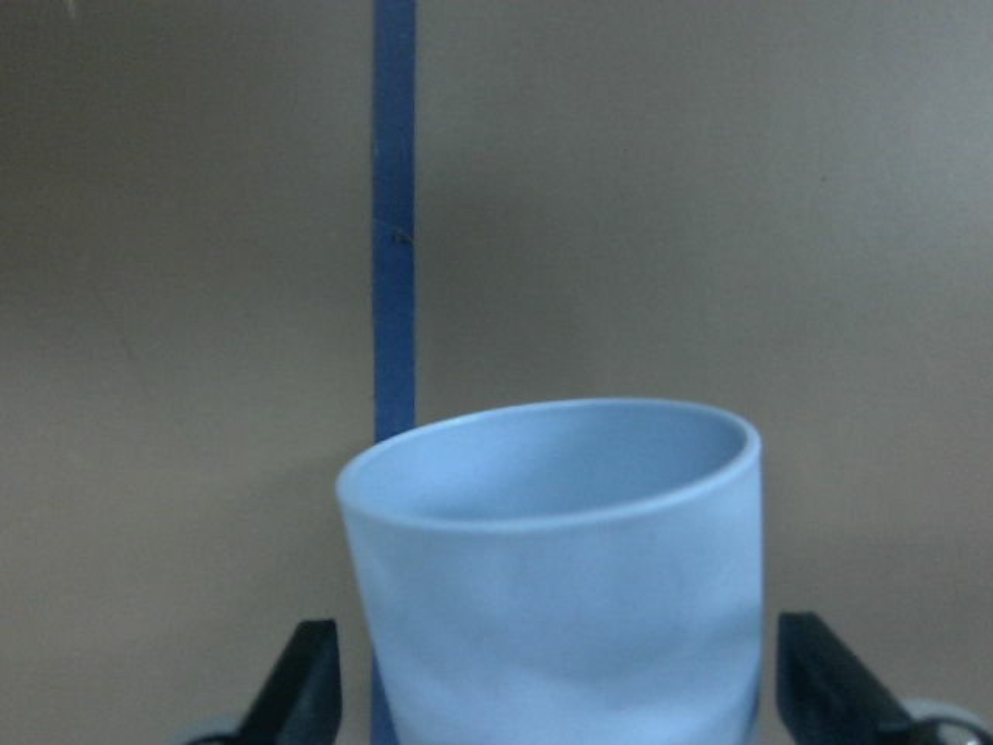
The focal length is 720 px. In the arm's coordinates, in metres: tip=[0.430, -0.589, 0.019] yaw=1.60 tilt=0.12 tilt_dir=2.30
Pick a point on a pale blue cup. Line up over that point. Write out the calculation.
Pale blue cup: at (560, 575)
Spot straight below the gripper: (553, 633)
Gap right in the image ≈ -0.001 m
Gap up in the image ≈ 0.021 m
Image right, in the arm's axes = (cos(yaw), sin(yaw)) = (cos(1.60), sin(1.60)) = (-0.029, 1.000)
Image up, in the arm's axes = (-sin(yaw), cos(yaw)) = (-1.000, -0.029)
Move = gap right × image right + gap up × image up = -0.001 × (-0.029, 1.000) + 0.021 × (-1.000, -0.029) = (-0.021, -0.002) m
New position = tip + move = (0.430, -0.589) + (-0.021, -0.002) = (0.409, -0.591) m
Length of the move = √((-0.021)² + (-0.002)²) = 0.021 m
Lined up already (within 0.02 m)? 0.021 ≥ 0.02, so no
